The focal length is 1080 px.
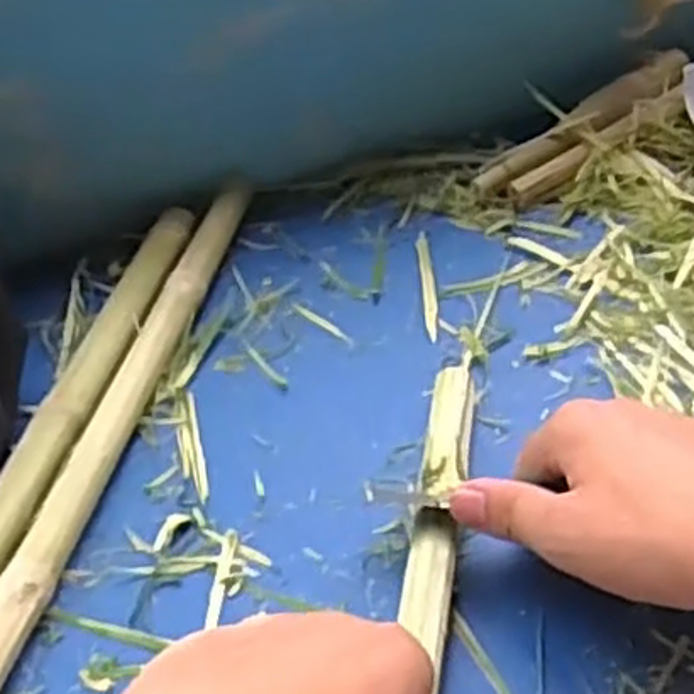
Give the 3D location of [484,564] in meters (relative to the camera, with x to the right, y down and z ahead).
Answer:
(0.058, 0.091, 0.448)

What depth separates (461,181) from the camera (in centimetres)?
64.3

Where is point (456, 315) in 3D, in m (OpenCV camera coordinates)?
(0.058, -0.017, 0.566)

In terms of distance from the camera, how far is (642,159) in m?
0.630

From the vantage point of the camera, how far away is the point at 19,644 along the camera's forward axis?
0.431 metres

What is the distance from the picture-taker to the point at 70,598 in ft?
1.498

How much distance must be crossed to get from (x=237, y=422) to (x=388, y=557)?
0.357ft

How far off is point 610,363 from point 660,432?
0.489ft

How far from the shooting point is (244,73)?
1.982 ft

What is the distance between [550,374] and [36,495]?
0.804 feet

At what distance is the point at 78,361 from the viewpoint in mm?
535

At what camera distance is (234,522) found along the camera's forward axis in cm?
47.9

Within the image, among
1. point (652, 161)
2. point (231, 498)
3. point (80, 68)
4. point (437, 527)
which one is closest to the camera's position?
point (437, 527)

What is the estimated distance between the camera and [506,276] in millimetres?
585

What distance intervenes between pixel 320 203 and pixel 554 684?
1.084ft

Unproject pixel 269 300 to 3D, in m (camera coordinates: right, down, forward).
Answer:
(-0.041, -0.025, 0.586)

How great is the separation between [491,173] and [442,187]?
0.031m

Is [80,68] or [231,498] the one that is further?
[80,68]

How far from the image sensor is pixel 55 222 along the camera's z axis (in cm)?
58.6

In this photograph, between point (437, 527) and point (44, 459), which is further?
point (44, 459)

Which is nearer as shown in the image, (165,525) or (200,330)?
(165,525)

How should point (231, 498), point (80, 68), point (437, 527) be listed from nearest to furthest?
point (437, 527), point (231, 498), point (80, 68)

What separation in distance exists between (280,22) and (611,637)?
0.372m
